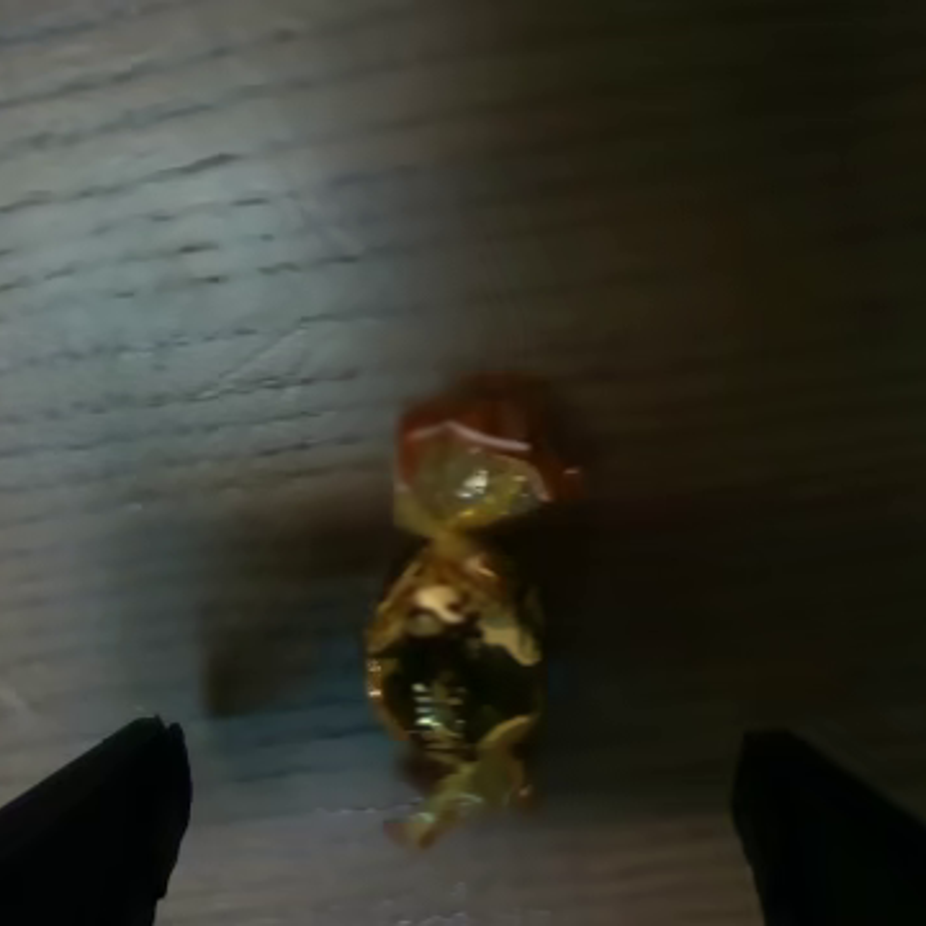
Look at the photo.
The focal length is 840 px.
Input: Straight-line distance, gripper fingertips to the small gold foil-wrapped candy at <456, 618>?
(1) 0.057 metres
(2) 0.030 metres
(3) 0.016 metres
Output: (3)
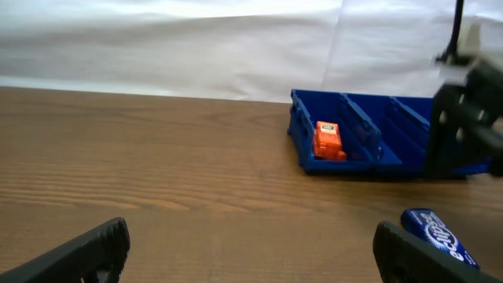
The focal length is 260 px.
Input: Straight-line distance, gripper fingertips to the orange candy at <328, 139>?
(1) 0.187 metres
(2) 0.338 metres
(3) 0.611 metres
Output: (2)
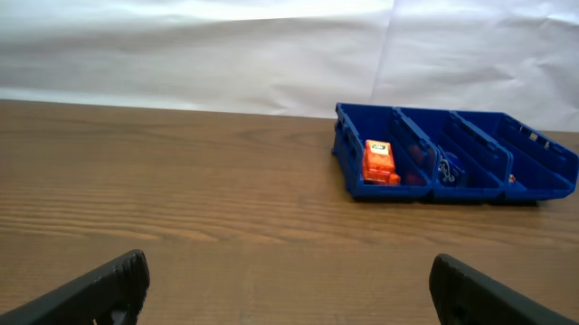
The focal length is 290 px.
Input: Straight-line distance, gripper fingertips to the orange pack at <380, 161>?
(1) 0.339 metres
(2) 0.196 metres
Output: (1)
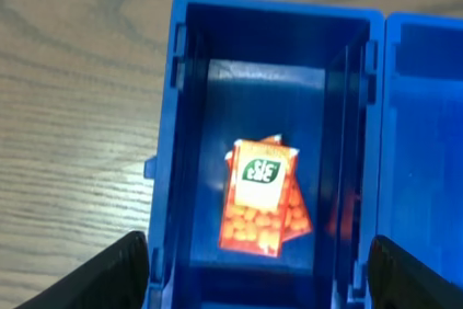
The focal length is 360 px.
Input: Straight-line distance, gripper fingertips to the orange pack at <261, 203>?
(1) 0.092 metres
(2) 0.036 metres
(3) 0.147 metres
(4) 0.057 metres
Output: (1)
